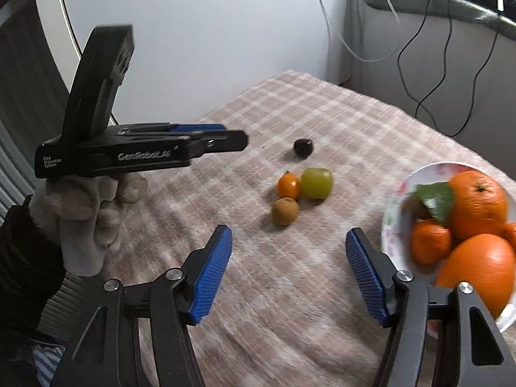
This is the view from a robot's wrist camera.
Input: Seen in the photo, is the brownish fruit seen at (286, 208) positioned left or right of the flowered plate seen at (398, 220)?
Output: Left.
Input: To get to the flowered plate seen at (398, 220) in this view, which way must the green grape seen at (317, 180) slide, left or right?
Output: Right.
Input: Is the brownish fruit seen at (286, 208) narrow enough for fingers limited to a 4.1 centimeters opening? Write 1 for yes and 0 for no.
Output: 1
